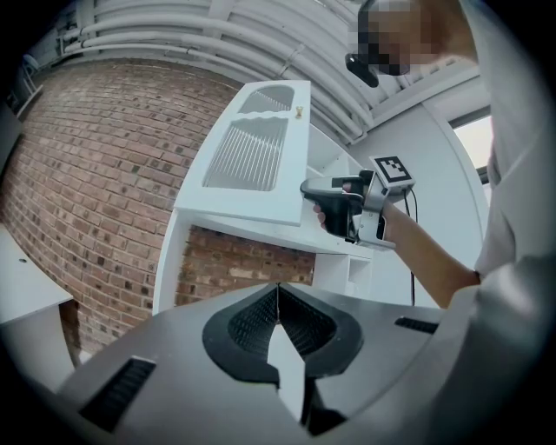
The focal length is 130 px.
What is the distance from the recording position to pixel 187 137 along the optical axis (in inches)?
23.00

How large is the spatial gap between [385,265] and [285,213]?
113.7 centimetres

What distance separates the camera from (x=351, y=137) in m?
1.22

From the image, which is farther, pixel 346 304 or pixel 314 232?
pixel 314 232

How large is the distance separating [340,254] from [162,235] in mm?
850

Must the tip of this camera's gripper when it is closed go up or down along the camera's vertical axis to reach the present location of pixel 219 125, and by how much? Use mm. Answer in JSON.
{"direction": "up", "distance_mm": 362}

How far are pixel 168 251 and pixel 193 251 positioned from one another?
0.30 metres

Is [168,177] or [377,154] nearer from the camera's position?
[168,177]

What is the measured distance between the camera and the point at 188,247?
1.729 ft

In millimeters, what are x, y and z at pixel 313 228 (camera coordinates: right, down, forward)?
(220, 53, 796)

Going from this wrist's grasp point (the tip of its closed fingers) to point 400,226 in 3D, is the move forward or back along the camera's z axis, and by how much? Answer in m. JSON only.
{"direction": "forward", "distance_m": 0.058}

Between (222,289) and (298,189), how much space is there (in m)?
0.60

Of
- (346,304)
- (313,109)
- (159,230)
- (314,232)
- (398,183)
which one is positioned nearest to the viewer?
(346,304)

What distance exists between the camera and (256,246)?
69.3 centimetres

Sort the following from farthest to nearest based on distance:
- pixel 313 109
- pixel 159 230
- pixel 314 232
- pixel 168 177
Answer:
pixel 313 109 > pixel 314 232 > pixel 168 177 > pixel 159 230

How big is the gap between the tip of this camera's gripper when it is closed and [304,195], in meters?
0.18

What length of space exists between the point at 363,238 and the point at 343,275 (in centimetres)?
50.7

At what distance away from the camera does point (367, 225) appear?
175mm

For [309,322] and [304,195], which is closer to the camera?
[309,322]

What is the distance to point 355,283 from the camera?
718mm

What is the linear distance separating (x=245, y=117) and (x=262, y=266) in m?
0.69

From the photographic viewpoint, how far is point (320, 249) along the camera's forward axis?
57.3cm

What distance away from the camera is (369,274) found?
2.244 feet

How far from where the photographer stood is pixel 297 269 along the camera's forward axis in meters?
0.80

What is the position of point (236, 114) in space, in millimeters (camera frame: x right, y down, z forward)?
(-149, -385, 392)

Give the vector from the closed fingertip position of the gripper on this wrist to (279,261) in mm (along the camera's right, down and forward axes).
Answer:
(2, 189, 635)

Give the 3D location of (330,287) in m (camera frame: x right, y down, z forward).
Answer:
(0.275, 0.352, 0.612)
